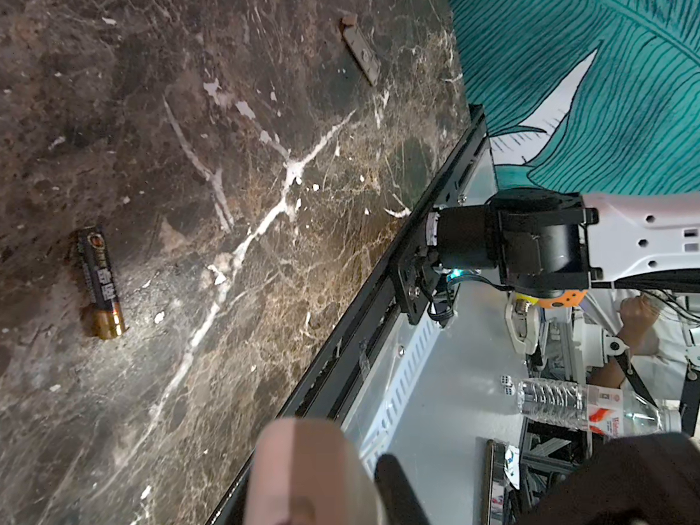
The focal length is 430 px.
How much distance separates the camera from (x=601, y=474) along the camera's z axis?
103 mm

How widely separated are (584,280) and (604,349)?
1.02 m

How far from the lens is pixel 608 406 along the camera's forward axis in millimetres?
731

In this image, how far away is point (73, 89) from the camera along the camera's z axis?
162 millimetres

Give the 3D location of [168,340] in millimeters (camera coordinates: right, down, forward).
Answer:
(-87, 34, 201)

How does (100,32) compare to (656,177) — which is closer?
(100,32)

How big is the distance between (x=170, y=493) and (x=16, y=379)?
89 millimetres

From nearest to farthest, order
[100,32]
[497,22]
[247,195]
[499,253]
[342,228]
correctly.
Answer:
[100,32] < [247,195] < [342,228] < [499,253] < [497,22]

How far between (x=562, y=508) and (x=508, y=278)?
32.8 cm

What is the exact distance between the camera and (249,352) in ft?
0.81

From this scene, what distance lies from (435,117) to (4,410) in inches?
18.48

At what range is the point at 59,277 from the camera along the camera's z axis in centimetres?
16.0

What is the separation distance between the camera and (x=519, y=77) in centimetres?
63.0

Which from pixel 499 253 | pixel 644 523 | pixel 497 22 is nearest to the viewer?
pixel 644 523

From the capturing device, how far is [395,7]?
41.6cm

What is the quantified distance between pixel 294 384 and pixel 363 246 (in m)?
0.13

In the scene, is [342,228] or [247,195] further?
[342,228]

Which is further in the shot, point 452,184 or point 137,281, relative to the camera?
point 452,184

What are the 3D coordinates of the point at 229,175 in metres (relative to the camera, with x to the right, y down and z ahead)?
(-0.068, -0.046, 0.233)

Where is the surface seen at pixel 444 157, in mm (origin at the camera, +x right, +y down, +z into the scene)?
(114, -123, 527)

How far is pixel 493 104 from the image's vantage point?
666 millimetres

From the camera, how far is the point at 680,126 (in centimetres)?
58.5

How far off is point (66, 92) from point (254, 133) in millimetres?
106
